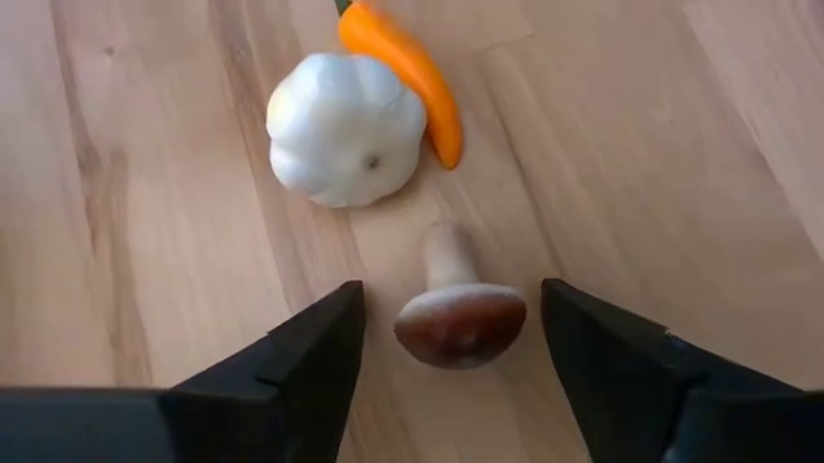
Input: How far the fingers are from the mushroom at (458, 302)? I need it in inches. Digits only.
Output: 1.1
